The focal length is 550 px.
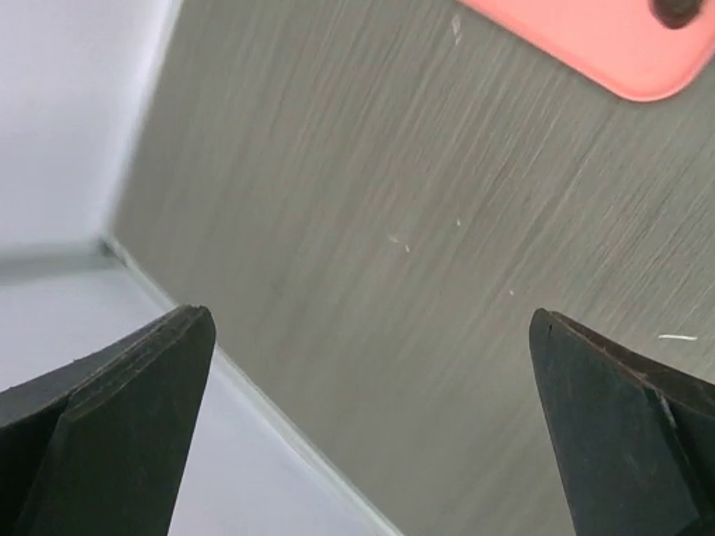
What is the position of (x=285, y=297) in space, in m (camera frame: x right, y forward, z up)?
(-0.076, 0.590, -0.031)

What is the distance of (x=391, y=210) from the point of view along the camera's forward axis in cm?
50.2

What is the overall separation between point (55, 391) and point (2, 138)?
0.636 meters

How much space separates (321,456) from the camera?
594 millimetres

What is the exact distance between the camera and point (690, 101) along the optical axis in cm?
35.7

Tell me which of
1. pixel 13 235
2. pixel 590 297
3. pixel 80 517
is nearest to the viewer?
pixel 80 517

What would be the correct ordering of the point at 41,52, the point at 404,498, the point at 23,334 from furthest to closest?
the point at 23,334 → the point at 41,52 → the point at 404,498

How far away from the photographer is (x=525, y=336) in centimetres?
44.8

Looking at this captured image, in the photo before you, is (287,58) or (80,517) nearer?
(80,517)

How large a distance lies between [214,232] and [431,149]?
0.289 m

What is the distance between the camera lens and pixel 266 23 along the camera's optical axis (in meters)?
0.553

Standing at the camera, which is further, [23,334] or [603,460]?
[23,334]

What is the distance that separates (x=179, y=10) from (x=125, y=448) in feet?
2.082

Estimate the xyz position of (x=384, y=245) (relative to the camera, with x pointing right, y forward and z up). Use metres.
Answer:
(0.026, 0.511, 0.021)

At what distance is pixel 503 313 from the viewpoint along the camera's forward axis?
456mm

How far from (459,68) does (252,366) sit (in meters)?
0.389

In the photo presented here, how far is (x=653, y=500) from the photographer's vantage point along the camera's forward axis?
8.3cm

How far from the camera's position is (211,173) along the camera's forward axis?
627mm

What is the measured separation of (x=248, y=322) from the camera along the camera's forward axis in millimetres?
627

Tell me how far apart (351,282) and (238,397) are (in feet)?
0.738

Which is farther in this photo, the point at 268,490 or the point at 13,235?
the point at 13,235

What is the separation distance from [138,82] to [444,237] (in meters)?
0.439

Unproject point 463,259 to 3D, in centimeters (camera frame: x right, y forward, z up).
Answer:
(9.1, 46.9, 0.7)
